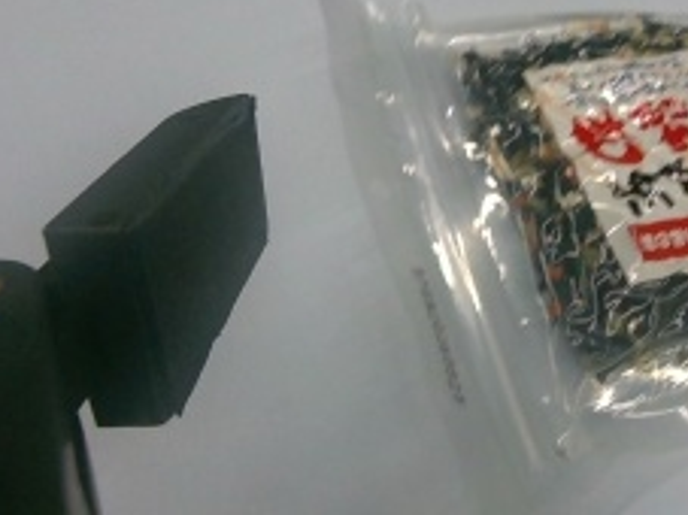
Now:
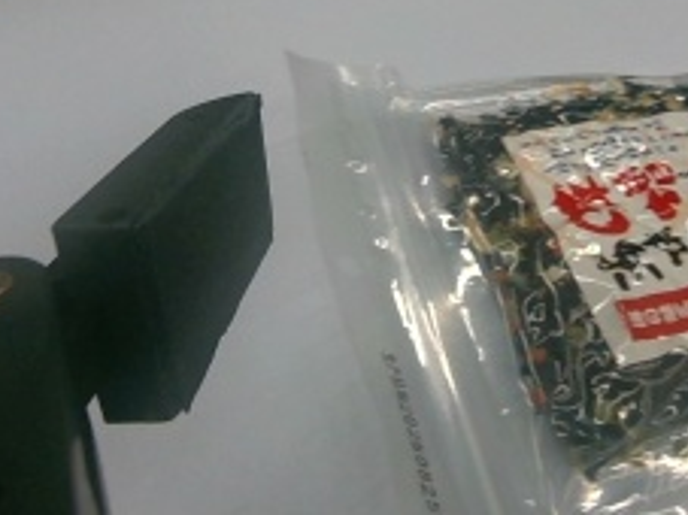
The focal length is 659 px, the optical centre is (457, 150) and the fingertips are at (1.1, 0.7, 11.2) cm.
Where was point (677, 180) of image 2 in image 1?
out of view
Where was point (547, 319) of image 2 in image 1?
[563, 241]
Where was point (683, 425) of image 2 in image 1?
[687, 337]
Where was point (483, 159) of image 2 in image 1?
[505, 92]
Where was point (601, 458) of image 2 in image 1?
[611, 364]
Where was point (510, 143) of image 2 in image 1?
[531, 77]
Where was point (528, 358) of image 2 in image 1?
[546, 276]
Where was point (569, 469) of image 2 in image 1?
[581, 373]
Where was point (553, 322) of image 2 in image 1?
[569, 244]
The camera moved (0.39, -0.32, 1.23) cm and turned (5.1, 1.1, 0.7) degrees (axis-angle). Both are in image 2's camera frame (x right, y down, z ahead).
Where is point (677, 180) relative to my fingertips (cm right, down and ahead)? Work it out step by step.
Same point in image 1: out of view, so can't triangulate
Depth: about 23.6 cm
Right of the camera = (x - centre x) * depth / focal length = (677 - 457) * 23.6 / 659 = 7.9 cm
Down from the camera = (y - centre y) * depth / focal length = (180 - 150) * 23.6 / 659 = 1.1 cm
From the fingertips = (right, down, depth) - fingertips = (7.9, 1.1, 23.6) - (1.1, 0.7, 11.2) = (6.8, 0.4, 12.4) cm
Would closing now pinch that exact spot? no
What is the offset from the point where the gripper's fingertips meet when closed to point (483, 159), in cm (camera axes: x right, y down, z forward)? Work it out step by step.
Same point in image 1: (505, 92)
Lens distortion: small
Without the rotation = (505, 92) rotated by (-5.1, -1.1, -0.7) degrees = (492, 150)
Parallax in x = 492 - 483 = 9 px, too small to triangulate
Depth: about 24.2 cm
Right of the camera = (x - centre x) * depth / focal length = (483 - 457) * 24.2 / 659 = 1.0 cm
Down from the camera = (y - centre y) * depth / focal length = (159 - 150) * 24.2 / 659 = 0.3 cm
From the fingertips = (right, down, depth) - fingertips = (1.0, 0.3, 24.2) - (1.1, 0.7, 11.2) = (-0.1, -0.4, 13.0) cm
Would closing now pinch that exact spot? no
